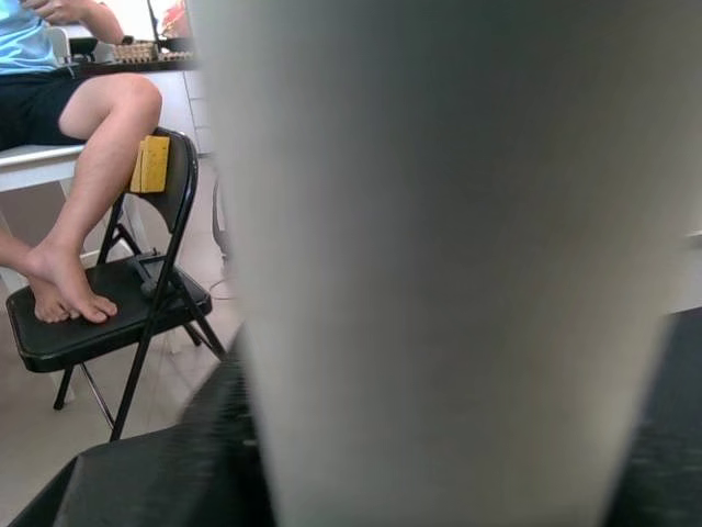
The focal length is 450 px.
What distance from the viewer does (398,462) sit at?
67mm

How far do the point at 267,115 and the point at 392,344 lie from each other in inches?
1.35

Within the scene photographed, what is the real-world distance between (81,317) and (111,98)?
0.434 m

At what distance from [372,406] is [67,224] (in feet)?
3.045

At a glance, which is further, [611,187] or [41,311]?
[41,311]

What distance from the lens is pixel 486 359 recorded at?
6.0 centimetres

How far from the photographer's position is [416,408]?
0.208 ft

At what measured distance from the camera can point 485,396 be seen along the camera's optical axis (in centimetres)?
6.2

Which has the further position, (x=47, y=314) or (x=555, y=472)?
(x=47, y=314)

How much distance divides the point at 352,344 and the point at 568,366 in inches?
1.16

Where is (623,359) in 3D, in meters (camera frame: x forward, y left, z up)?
(0.061, -0.037, -0.014)

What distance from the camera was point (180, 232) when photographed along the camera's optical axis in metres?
0.795

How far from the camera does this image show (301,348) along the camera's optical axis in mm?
65

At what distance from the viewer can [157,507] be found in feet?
0.194

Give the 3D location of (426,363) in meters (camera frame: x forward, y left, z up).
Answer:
(0.061, -0.010, -0.015)

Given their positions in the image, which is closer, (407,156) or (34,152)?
(407,156)

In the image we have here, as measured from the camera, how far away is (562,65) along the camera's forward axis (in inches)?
1.93

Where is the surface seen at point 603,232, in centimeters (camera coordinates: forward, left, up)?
(5.4, -3.1, 0.3)

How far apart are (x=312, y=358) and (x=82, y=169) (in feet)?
3.080

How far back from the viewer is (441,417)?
0.208 feet
